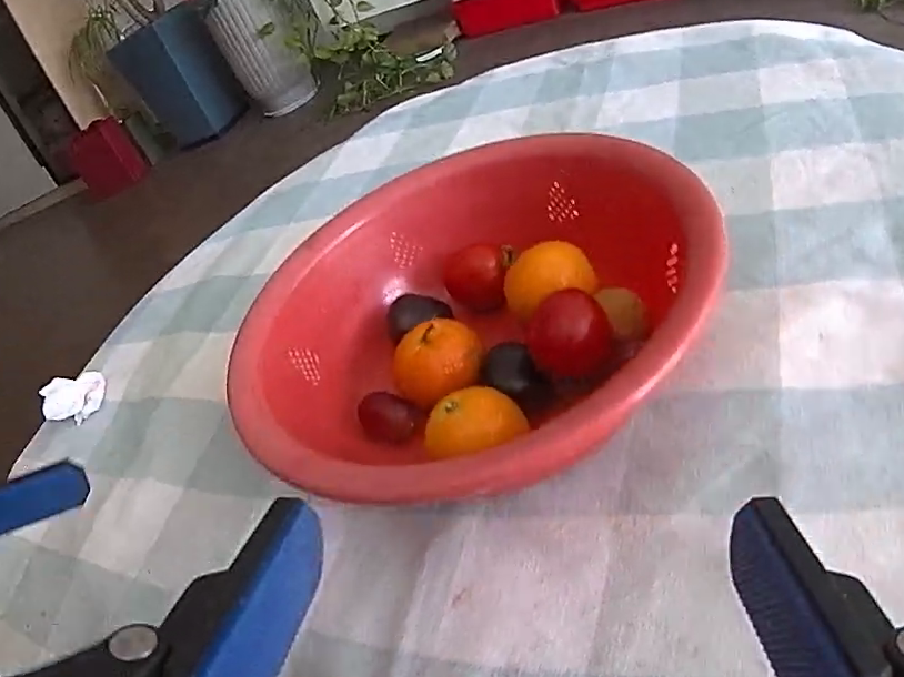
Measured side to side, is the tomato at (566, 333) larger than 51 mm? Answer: No
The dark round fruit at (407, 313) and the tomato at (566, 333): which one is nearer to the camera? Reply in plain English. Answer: It looks like the tomato is nearer.
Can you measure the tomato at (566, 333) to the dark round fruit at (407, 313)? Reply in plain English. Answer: Somewhere around 91 mm.
